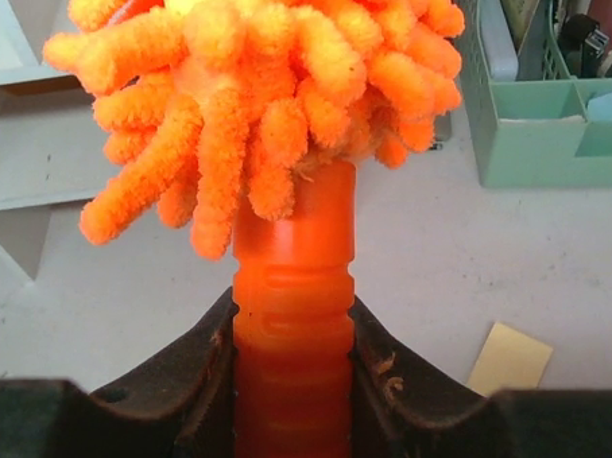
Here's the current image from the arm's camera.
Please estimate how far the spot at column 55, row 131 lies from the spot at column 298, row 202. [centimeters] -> roughly 48.6 cm
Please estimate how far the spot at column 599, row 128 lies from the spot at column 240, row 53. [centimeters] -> roughly 54.5 cm
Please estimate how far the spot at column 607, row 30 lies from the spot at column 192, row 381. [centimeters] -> roughly 65.1 cm
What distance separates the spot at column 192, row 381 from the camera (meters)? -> It's roughly 0.081 m from the lens.
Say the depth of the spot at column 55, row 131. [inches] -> Close to 20.1 in.
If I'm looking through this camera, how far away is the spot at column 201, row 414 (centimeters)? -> Estimated at 7.0 cm.
